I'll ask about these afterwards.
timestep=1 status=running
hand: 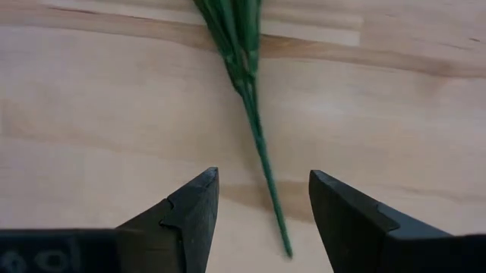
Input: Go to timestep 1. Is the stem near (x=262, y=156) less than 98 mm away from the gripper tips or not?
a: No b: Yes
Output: b
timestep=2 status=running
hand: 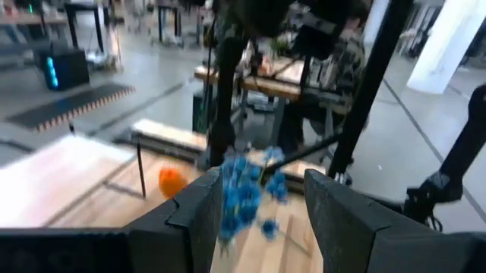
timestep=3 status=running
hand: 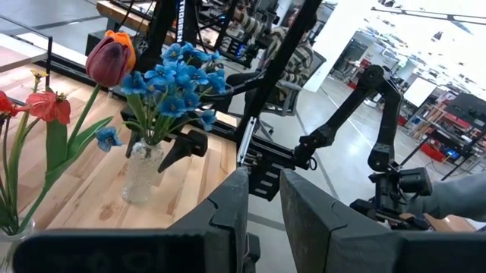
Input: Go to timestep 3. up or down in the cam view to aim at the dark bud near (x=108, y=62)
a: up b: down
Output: a
